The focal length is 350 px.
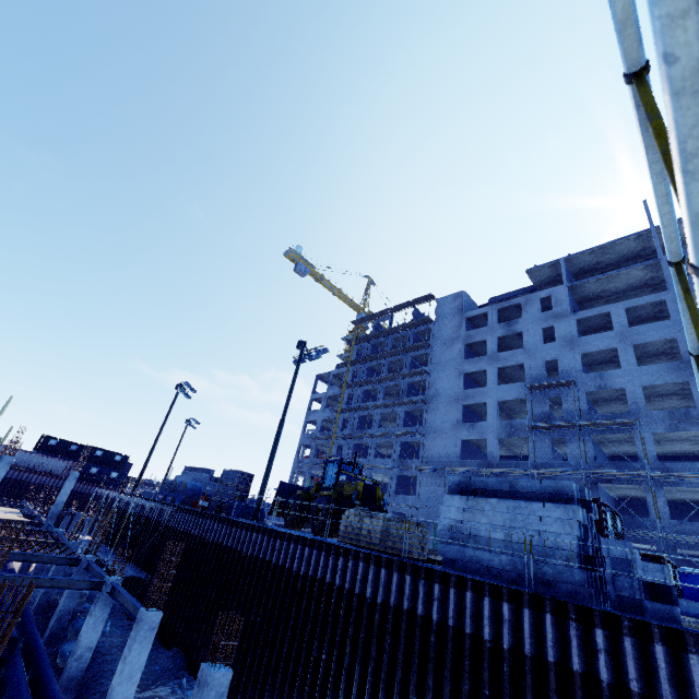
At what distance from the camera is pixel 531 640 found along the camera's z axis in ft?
27.3

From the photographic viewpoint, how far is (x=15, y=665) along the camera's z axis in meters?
12.9

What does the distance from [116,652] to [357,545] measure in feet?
45.0

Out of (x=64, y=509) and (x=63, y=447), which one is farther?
(x=63, y=447)

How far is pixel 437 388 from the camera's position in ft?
142

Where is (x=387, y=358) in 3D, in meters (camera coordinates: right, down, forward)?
(5.60, 1.38, 51.94)

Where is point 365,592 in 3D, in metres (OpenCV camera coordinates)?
(0.54, 8.24, 11.85)

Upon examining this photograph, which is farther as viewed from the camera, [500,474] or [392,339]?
[392,339]

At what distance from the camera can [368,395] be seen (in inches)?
2105

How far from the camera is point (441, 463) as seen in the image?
1502 inches

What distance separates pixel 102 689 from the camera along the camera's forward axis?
45.8 feet

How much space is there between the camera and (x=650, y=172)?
2.76 ft

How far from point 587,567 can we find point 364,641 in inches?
277

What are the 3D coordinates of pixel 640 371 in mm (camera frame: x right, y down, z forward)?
(24672, 1898, 29625)

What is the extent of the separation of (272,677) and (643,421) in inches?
1223

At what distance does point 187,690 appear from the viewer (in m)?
14.3

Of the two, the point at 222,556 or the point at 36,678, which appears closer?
the point at 36,678

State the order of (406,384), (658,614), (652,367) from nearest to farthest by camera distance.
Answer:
(658,614)
(652,367)
(406,384)

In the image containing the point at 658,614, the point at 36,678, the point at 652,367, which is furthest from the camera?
the point at 652,367

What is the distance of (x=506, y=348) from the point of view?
4356 centimetres

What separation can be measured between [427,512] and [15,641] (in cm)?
3181

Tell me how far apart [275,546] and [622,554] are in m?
13.0

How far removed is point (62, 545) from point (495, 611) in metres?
26.0
